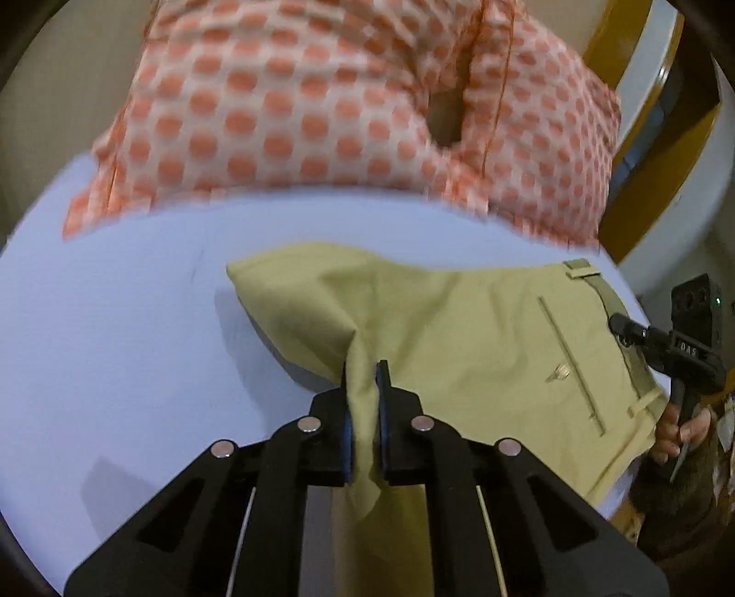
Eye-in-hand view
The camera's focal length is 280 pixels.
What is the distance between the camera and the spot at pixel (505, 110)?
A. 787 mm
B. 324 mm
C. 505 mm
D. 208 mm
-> B.
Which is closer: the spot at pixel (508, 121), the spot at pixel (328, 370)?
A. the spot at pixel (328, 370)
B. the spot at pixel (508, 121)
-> A.
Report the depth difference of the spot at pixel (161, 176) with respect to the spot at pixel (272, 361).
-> 32 mm
